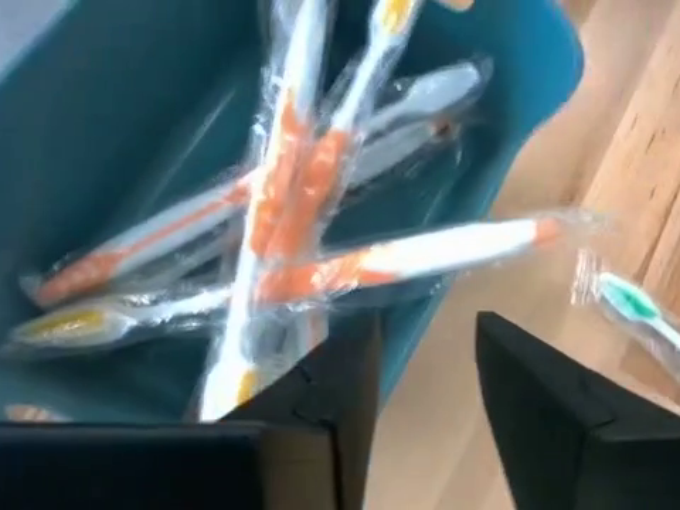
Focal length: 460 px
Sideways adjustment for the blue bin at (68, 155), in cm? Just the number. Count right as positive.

-11.5

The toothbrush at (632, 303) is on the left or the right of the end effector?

right

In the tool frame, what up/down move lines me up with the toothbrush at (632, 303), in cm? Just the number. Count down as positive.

3.9

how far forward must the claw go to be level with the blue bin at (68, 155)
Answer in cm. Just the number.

5.5

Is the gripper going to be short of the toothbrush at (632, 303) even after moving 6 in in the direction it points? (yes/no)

no

